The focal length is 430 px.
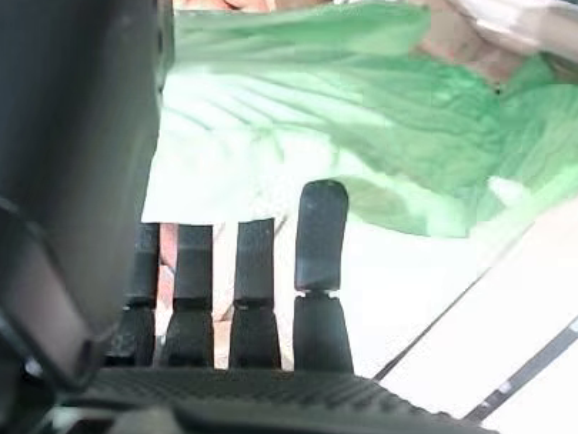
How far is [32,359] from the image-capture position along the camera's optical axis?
4.9 cm

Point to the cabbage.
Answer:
(361, 116)

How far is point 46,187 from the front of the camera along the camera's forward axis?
2.05 inches

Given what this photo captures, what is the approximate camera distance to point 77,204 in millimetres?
56

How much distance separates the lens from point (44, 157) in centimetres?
5.3

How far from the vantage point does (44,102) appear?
0.178 feet

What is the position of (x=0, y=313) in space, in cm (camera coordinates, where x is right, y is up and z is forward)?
(-3.4, -1.1, 4.5)

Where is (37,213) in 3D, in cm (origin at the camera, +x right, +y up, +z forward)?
(-3.2, 0.1, 5.1)

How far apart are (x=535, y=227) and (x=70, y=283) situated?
1.217 feet

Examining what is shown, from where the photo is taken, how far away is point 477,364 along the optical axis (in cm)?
37.8

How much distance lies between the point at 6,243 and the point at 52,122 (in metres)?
0.018

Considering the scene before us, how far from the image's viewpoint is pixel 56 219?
0.052 meters

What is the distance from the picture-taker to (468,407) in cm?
38.1
